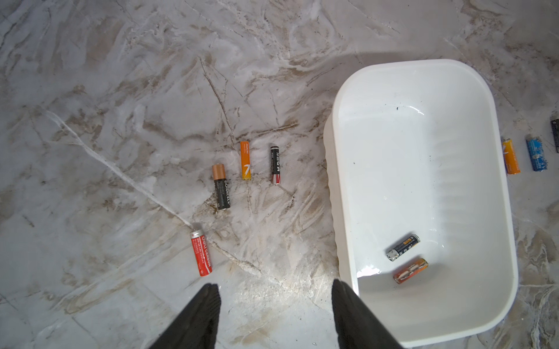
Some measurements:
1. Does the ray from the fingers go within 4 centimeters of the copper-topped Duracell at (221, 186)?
no
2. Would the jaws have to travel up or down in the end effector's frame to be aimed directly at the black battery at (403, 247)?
down
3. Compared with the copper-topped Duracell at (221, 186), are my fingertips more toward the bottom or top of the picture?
bottom
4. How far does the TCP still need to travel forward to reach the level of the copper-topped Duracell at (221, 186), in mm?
133 millimeters
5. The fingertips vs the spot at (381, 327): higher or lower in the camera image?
higher
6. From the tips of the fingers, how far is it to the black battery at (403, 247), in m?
0.213 meters
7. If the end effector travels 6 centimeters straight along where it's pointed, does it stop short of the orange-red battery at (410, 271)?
yes
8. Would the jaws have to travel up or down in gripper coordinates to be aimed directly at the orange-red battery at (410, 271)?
down
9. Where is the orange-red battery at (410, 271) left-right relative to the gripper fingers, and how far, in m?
right 0.163 meters
